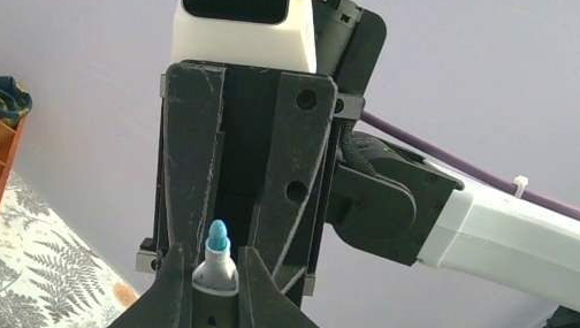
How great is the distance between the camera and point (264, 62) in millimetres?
202

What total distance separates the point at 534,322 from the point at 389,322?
19.4cm

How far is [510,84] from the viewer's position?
2.140 feet

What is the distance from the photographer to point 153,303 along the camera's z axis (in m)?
0.094

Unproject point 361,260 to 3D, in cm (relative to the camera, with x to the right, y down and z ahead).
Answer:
(9.6, 13.3, 69.0)

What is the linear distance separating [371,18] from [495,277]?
0.579 ft

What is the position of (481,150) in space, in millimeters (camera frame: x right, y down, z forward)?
(240, -16, 664)

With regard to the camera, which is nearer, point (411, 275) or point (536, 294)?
point (536, 294)

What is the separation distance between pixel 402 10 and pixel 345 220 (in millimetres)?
437

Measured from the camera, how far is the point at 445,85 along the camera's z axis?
65.1 cm

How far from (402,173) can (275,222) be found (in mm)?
130

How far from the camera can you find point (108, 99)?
64.8 centimetres

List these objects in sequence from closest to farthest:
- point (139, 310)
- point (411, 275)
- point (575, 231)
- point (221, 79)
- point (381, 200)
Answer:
point (139, 310), point (221, 79), point (381, 200), point (575, 231), point (411, 275)

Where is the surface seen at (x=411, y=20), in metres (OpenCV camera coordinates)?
(0.145, -0.175, 0.638)

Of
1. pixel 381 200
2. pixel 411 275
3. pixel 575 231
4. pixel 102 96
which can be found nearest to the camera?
pixel 381 200

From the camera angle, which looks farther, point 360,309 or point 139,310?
point 360,309

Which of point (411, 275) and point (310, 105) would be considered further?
point (411, 275)

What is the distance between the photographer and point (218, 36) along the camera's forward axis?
198 mm

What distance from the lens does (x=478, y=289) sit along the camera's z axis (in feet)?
2.294

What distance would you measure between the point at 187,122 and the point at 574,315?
0.333 meters

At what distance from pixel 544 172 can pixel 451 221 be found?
43.9 cm

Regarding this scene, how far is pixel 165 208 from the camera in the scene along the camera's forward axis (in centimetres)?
19.1

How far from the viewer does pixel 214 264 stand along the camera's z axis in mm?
112
